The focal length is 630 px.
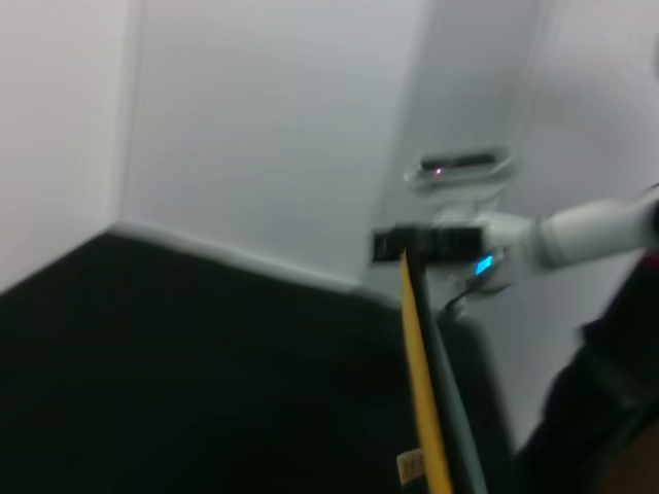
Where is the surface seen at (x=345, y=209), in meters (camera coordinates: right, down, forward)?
(0.034, -0.060, 0.933)

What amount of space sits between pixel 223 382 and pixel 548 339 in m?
0.53

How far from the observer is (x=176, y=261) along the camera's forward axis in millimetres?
969

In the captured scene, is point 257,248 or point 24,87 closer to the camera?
point 24,87

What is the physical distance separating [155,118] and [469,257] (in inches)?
21.31

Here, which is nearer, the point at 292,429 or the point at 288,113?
the point at 292,429

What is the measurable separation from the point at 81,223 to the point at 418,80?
52.0 centimetres

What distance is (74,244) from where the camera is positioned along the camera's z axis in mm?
904

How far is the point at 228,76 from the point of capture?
0.87m

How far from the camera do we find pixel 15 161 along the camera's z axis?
69.9 cm

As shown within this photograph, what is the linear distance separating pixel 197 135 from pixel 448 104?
358 millimetres

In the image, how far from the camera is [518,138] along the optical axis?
87.6 centimetres

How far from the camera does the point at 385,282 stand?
97.0 centimetres

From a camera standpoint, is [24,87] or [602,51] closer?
[24,87]

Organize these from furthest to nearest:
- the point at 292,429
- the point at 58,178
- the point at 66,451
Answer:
the point at 58,178 > the point at 292,429 > the point at 66,451

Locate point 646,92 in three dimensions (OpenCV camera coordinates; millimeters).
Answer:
(427, -209, 836)

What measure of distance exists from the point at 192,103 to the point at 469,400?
54.9 centimetres

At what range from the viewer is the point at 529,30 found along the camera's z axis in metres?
0.84

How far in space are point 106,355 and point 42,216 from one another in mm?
222

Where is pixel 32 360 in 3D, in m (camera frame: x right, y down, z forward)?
(-0.295, 0.113, 0.645)

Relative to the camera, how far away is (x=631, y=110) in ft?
2.78

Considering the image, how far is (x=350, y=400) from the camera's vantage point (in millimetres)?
720

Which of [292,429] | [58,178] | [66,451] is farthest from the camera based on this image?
[58,178]
